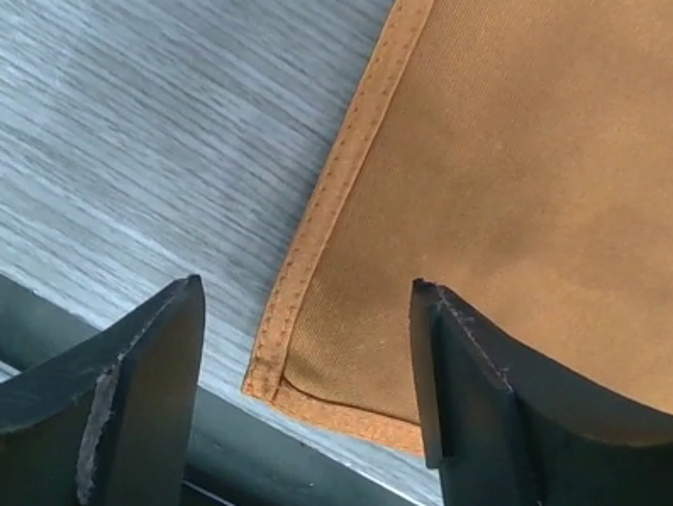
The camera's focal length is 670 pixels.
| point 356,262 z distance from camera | 6.3 inches |
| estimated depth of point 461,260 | 6.4 inches |
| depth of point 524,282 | 6.5 inches |
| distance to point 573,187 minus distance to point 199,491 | -1.9 inches |
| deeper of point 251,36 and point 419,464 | Point 419,464 |
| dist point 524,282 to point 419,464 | 2.4 inches |
